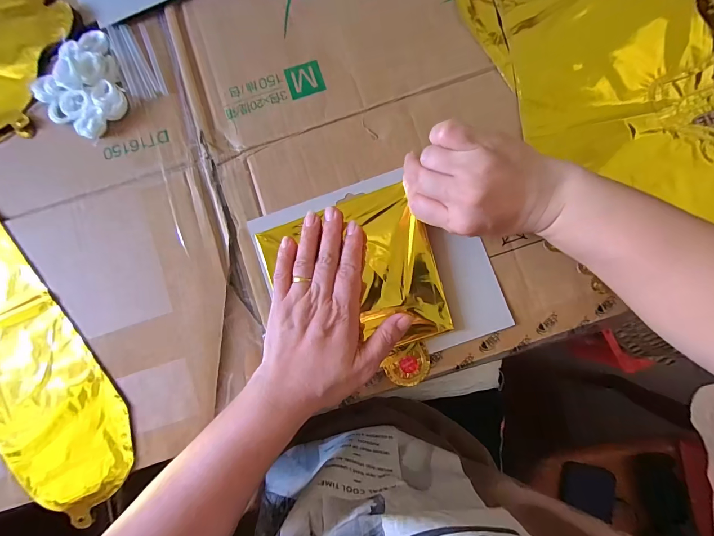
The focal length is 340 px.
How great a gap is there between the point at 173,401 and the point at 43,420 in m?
0.125

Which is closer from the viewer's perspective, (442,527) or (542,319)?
(442,527)

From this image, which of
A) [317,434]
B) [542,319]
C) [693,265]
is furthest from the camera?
[317,434]

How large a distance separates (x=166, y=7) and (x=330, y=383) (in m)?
0.405

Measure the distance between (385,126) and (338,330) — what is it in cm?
19.1

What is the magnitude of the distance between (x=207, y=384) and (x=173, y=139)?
23.0 cm

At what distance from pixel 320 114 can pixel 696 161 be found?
0.335m

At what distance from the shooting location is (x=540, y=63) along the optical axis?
315mm

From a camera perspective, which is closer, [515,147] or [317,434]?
[515,147]

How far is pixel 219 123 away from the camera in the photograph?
1.082 feet

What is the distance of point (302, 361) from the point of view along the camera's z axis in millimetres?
262

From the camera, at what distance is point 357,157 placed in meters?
0.317

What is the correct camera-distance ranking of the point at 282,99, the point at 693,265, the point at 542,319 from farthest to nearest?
the point at 282,99
the point at 542,319
the point at 693,265

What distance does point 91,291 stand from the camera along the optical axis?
1.043ft

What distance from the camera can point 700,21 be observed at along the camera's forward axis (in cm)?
31.5

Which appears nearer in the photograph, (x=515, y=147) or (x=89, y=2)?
(x=515, y=147)

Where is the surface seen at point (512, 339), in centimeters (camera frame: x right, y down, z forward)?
(13.4, 6.2, 29.8)

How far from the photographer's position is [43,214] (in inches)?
12.66

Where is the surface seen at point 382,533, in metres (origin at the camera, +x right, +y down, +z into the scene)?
(0.016, 0.173, 0.223)

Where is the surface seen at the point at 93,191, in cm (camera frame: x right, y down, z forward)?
(-25.1, -7.3, 32.7)

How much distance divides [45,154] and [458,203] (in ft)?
1.291

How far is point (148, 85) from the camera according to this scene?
0.336 meters

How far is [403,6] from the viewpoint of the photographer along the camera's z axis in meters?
0.331
